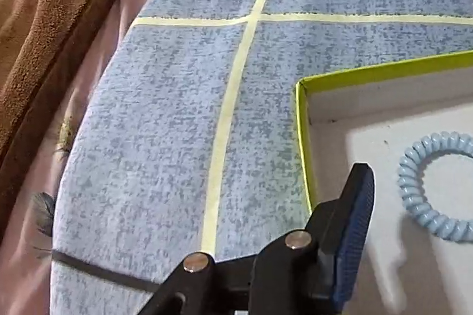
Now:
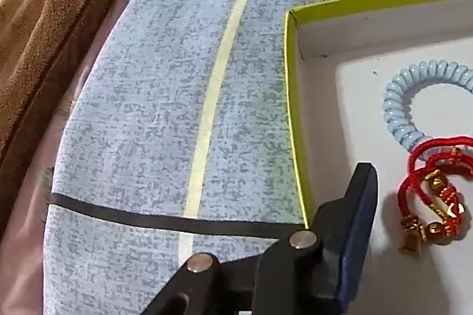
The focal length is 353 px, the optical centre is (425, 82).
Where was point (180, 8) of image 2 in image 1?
[176, 53]
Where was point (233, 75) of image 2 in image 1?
[238, 140]
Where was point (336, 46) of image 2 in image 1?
[345, 111]
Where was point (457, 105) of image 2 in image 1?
[468, 177]
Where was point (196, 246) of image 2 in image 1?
out of view
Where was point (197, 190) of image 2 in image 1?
hidden
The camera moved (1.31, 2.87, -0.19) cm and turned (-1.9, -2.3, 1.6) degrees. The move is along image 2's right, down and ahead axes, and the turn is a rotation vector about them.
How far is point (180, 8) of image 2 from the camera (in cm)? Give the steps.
Same point in image 1: (176, 53)
Lens distortion: too large to triangulate
Depth ≈ 18.7 cm
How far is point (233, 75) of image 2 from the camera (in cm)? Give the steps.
Same point in image 1: (238, 140)
Lens distortion: too large to triangulate
Depth ≈ 16.1 cm
